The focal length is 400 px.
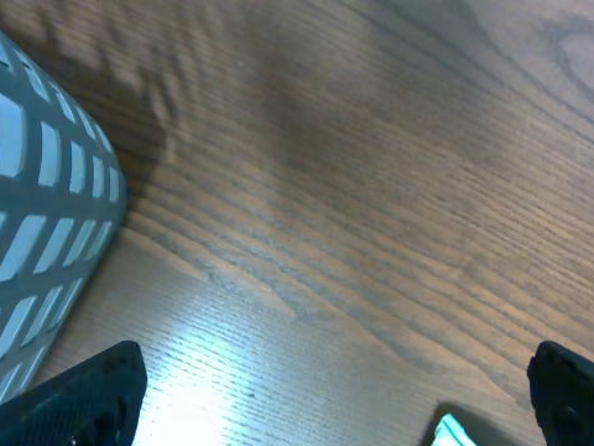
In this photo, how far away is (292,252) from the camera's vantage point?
25.8 cm

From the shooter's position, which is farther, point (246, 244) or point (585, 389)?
point (246, 244)

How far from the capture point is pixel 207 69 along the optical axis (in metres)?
0.26

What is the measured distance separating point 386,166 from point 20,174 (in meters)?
0.20

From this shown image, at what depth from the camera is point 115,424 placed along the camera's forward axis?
0.301 feet

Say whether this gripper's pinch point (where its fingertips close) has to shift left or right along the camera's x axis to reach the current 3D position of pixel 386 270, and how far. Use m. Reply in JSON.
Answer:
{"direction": "right", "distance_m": 0.051}

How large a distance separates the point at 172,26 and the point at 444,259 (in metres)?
0.23

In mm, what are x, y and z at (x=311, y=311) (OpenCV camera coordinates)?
(10, 56, 257)

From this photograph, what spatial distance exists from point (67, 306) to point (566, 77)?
1.129 feet

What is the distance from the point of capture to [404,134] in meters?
0.26

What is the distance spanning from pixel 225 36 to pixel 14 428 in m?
0.25

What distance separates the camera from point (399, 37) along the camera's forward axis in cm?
26.6

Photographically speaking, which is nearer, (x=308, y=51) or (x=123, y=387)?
(x=123, y=387)

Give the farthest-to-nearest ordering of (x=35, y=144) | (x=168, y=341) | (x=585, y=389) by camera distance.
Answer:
(x=168, y=341)
(x=35, y=144)
(x=585, y=389)

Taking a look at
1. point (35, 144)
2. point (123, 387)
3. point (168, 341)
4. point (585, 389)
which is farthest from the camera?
point (168, 341)

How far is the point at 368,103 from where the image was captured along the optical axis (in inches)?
10.38

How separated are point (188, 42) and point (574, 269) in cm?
30.1

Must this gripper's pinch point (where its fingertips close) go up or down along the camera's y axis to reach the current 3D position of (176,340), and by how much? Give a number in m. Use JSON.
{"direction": "down", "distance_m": 0.038}

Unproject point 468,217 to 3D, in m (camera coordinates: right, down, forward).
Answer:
(0.116, -0.004, 0.262)

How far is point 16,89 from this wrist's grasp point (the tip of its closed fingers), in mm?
116

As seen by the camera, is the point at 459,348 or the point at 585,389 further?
the point at 459,348

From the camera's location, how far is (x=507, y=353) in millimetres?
259

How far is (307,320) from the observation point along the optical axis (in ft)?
0.84

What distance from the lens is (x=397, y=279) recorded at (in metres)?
0.26

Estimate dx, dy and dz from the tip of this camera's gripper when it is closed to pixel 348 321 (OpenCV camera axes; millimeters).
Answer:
(26, 30, 163)

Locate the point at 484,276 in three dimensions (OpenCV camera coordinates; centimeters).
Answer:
(12.7, 3.6, 26.1)
